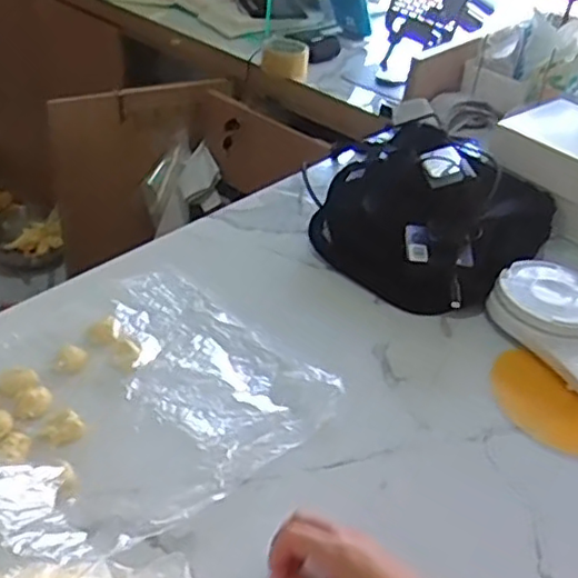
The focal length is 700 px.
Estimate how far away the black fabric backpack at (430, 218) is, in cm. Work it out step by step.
Edge pixels: (304, 174), (486, 295)
True size ≈ 28.4 cm
Size in pixels = √((486 - 304)² + (295 - 174)²) = 219 px
Distance from the camera = focal length × true size / size in pixels = 700 × 28.4 / 219 = 90.8 cm
